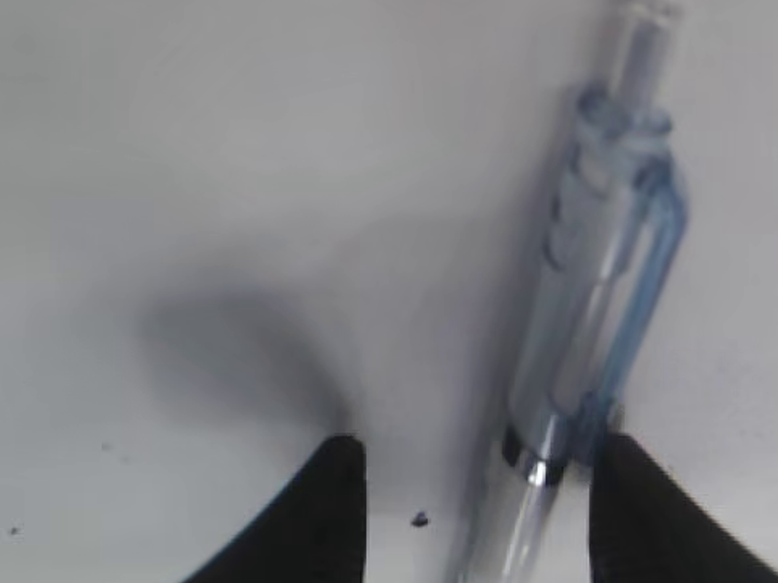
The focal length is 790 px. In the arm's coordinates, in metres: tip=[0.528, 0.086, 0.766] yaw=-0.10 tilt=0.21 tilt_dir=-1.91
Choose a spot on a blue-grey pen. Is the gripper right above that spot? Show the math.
Blue-grey pen: at (615, 226)
Going straight down, the gripper lands at: (480, 483)
Error right in the picture ≈ 0.016 m
Error up in the picture ≈ 0.045 m
Picture right, in the arm's axes = (cos(yaw), sin(yaw)) = (cos(-0.10), sin(-0.10)) = (0.995, -0.100)
Picture up, in the arm's axes = (-sin(yaw), cos(yaw)) = (0.100, 0.995)
Move = error right × picture right + error up × picture up = 0.016 × (0.995, -0.100) + 0.045 × (0.100, 0.995) = (0.020, 0.043) m
Target = tip + move = (0.528, 0.086) + (0.020, 0.043) = (0.548, 0.129) m
Length of the move = √(0.020² + 0.043²) = 0.047 m
Lined up (within 0.02 m)? 0.047 ≥ 0.02, so no
